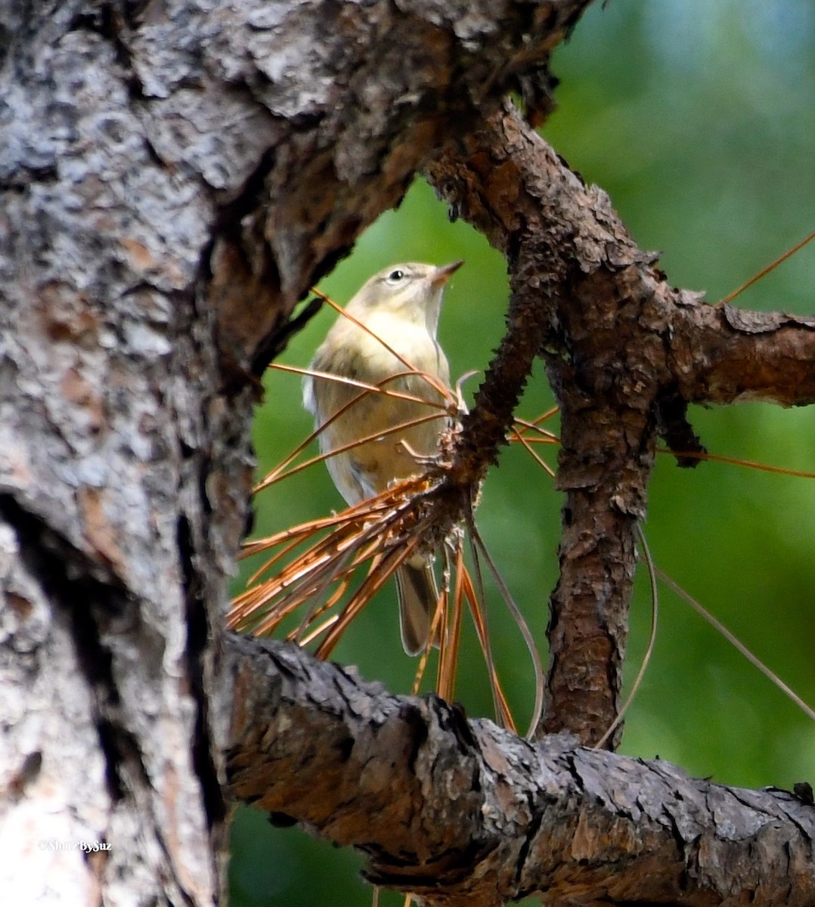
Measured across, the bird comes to 48mm.
